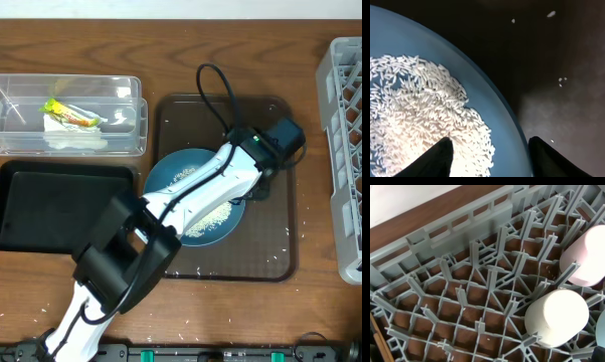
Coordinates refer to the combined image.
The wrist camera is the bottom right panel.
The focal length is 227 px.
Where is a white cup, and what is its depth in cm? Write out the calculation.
Location: (557, 318)
Endpoints: (534, 334), (581, 296)
Size in the image = sqrt((581 - 534)^2 + (334 - 296)^2) = 60 px
True size: about 7.8 cm
Depth = focal length * true size / size in the image = 227 * 7.8 / 60 = 29.5 cm
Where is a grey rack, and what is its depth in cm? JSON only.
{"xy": [462, 279], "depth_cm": 40.2}
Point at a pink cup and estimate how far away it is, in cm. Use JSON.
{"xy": [594, 255], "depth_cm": 31.0}
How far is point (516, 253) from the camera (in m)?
0.407
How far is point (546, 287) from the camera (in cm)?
34.0
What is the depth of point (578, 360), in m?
0.345
